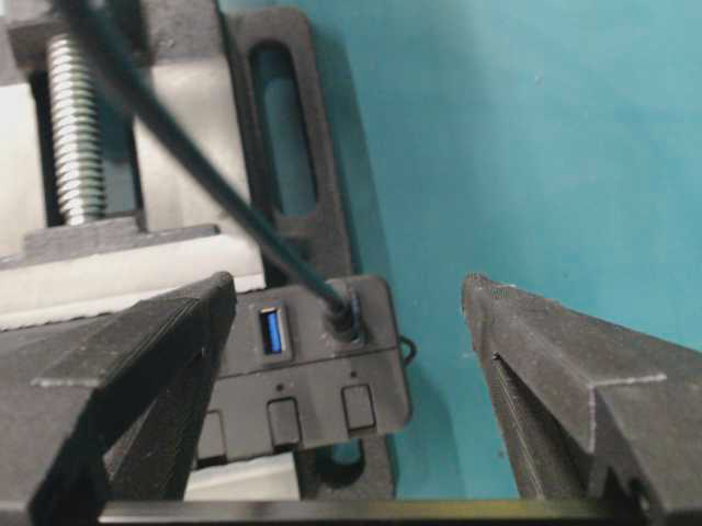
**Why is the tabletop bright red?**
It's teal, not red.

**So how far is the surface at (563, 243) from the USB at (343, 311)?**
130 millimetres.

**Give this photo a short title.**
Gripper over a clamped USB hub

**The surface at (688, 183) — depth?**
275 millimetres.

**Identify the one closer to the camera: the surface at (606, 26) or the USB at (343, 311).**
The USB at (343, 311).

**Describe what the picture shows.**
Two dark gripper fingers reach toward a grey device with ports and a cable plugged in, held in a metal vise on a work surface.

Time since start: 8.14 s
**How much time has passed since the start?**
8.14 seconds have passed since the start.

